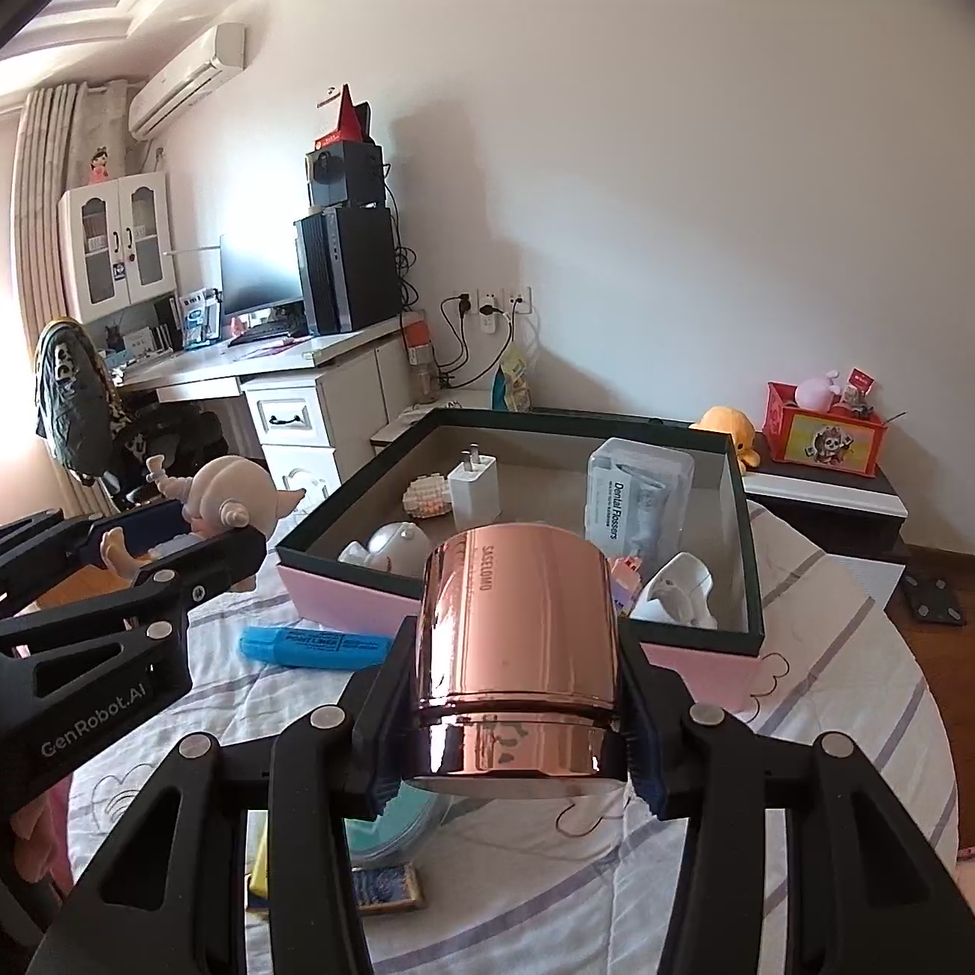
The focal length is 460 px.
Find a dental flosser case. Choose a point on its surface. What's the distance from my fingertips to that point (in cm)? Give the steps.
Where the fingertips would meet: pixel (516, 641), depth: about 12.9 cm
Dental flosser case: pixel (634, 493), depth: about 25.5 cm
Ahead = object depth - fingertip depth = 25.5 - 12.9 = 12.6 cm
Right of the fingertips: about 6.7 cm
Down from the fingertips: about -4.8 cm
Total distance = sqrt(ahead^2 + right^2 + down^2) = sqrt(12.6^2 + 6.7^2 + (-4.8)^2) = 15.1 cm
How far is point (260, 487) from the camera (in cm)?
15.5
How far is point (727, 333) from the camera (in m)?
1.152
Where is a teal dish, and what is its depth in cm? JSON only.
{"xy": [393, 826], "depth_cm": 14.7}
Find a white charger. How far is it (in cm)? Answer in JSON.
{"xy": [472, 488], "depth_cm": 33.0}
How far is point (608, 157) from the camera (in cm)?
98.7
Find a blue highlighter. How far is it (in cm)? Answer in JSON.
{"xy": [310, 643], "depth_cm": 25.1}
